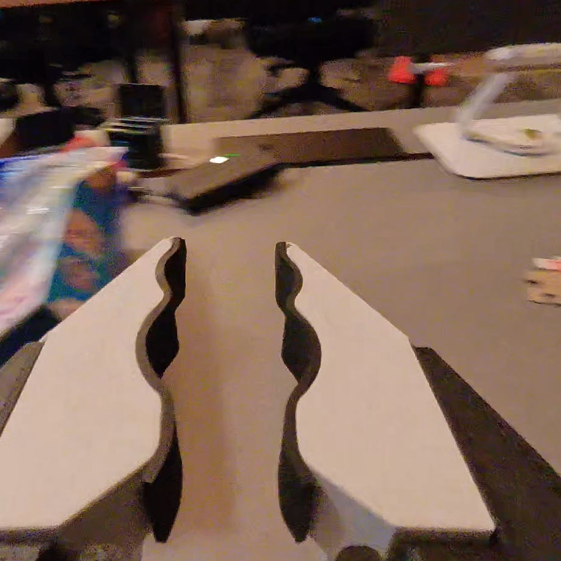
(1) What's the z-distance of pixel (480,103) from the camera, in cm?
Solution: 62.7 centimetres
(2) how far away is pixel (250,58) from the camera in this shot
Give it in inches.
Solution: 144.5 inches
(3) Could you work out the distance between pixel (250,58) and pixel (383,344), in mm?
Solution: 3940 millimetres
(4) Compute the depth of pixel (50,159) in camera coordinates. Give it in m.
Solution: 0.340 metres
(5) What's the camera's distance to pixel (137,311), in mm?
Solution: 101 millimetres
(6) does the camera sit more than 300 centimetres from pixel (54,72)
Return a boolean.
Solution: false
